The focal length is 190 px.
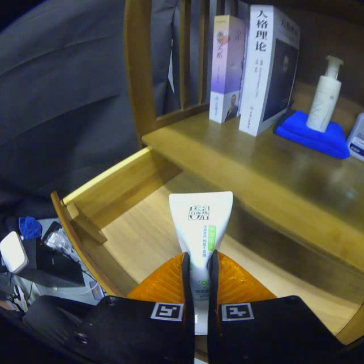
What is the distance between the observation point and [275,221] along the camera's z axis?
155 mm

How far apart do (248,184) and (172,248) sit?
15.1 cm

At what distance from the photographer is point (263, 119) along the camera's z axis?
256mm

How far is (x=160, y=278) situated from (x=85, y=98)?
82.8 cm

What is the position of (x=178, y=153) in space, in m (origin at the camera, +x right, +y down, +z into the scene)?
(-0.004, -0.044, 0.248)

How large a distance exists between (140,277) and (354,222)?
0.281 meters

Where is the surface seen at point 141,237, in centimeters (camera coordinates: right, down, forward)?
(-6.4, 9.7, 27.1)

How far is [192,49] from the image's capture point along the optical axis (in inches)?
10.14

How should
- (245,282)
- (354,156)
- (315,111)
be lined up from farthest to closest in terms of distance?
(315,111) → (354,156) → (245,282)

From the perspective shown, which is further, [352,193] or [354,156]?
[354,156]

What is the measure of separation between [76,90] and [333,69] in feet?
2.781

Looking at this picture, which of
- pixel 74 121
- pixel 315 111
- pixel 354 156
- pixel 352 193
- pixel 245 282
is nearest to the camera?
pixel 245 282

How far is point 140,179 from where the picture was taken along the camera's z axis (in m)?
0.297

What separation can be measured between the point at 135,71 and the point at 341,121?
0.427 m

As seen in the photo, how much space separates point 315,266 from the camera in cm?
19.2

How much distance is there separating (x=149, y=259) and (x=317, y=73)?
52.5 cm

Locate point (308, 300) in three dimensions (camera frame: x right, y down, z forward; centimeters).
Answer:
(16.4, 18.9, 15.5)

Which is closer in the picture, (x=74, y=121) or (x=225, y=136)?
(x=225, y=136)

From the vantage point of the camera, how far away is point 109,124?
30.92 inches

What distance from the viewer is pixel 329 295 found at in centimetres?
14.8

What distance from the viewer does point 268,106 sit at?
24.3 cm

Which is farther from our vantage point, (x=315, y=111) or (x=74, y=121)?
(x=74, y=121)

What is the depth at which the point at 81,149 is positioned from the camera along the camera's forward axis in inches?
31.36
